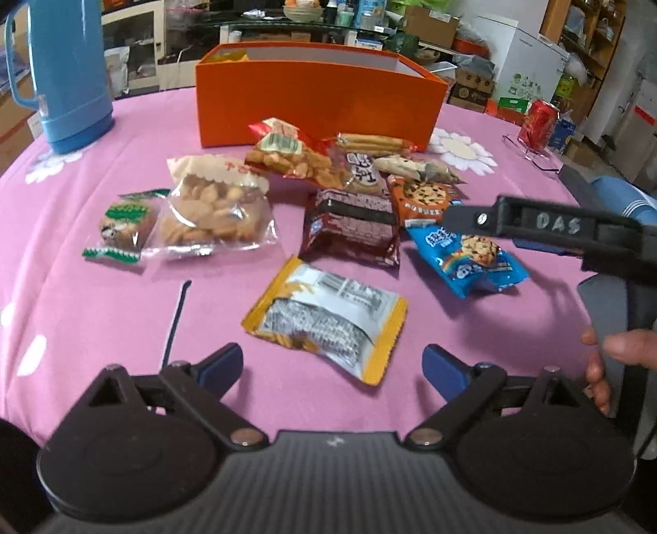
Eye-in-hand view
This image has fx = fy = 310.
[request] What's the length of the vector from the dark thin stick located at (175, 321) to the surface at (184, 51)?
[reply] 170.7 centimetres
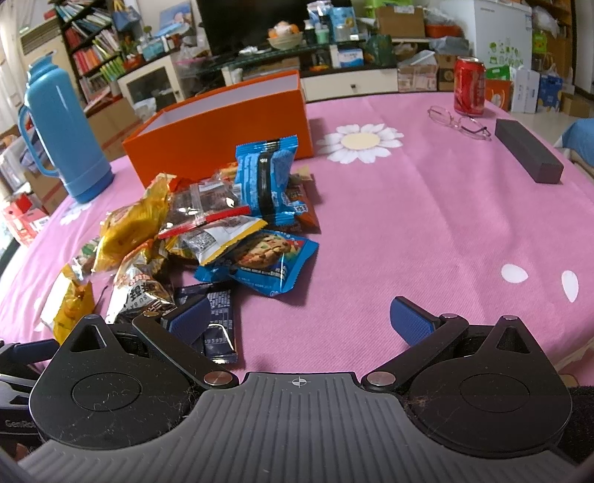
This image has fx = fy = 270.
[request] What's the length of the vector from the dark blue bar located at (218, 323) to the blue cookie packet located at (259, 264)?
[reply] 5.8 centimetres
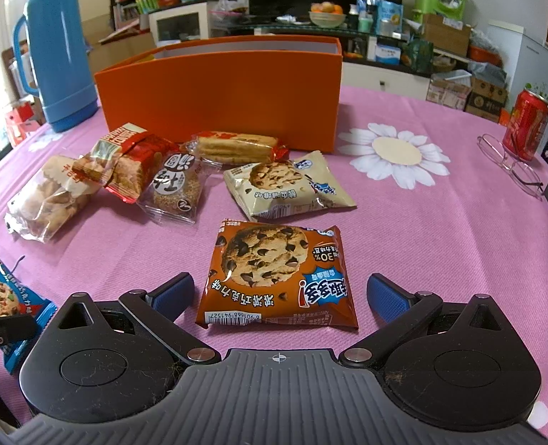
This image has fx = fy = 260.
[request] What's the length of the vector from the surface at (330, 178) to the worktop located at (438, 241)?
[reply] 10.3 centimetres
